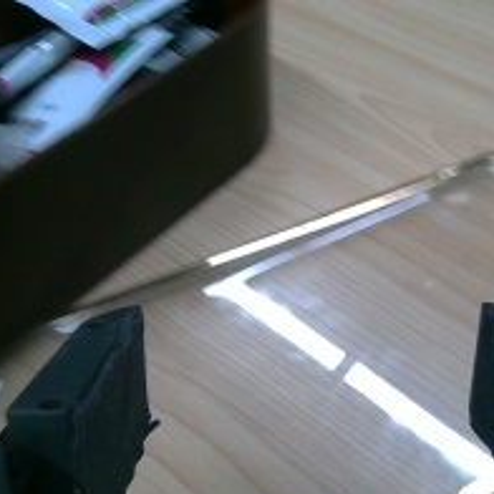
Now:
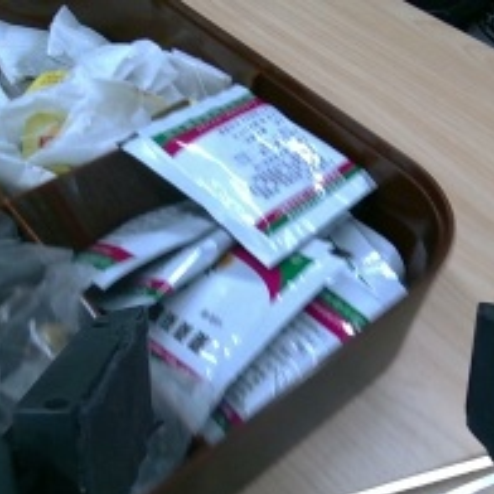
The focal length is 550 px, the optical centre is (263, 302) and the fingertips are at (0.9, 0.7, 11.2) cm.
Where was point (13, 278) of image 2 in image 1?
out of view
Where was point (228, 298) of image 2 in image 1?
[65, 90]
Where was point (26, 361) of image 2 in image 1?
out of view
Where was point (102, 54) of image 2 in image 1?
out of view
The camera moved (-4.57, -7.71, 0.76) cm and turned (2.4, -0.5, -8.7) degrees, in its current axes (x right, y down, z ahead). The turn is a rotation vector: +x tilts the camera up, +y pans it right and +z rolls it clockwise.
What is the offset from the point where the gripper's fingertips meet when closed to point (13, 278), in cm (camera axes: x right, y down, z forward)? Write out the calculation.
In image 1: out of view, so can't triangulate
Depth by eye: about 17.8 cm
Right of the camera = (x - centre x) * depth / focal length = (13 - 263) * 17.8 / 550 = -8.1 cm
Down from the camera = (y - centre y) * depth / focal length = (278 - 302) * 17.8 / 550 = -0.8 cm
Offset = (right, down, depth) - fingertips = (-8.1, -0.8, 17.8) - (0.9, 0.7, 11.2) = (-9.0, -1.5, 6.6) cm
If I closed now, would that point be between the fingertips? no
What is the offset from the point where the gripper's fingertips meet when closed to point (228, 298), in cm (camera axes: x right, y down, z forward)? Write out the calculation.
In image 1: (65, 90)
Lens distortion: small
Without the rotation = (65, 90) rotated by (-2.4, 0.5, 8.7) degrees = (105, 90)
Parallax in y = 90 - 298 = -208 px
Pixels from centre = 90 - 302 = -212 px
Depth = (focal length * move down - pixels from centre * move ahead) / parallax = (550 * (-7.71) - (-212) * 0.76) / (-208) = (-4240.5 - (-161.12)) / (-208) = -4079.38 / (-208) = 19.6 cm
Right of the camera = (x - centre x) * depth / focal length = (228 - 263) * 19.6 / 550 = -1.2 cm
Down from the camera = (y - centre y) * depth / focal length = (298 - 302) * 19.6 / 550 = -0.1 cm
Offset = (right, down, depth) - fingertips = (-1.2, -0.1, 19.6) - (0.9, 0.7, 11.2) = (-2.1, -0.8, 8.4) cm
If I closed now, would that point be between the fingertips? no
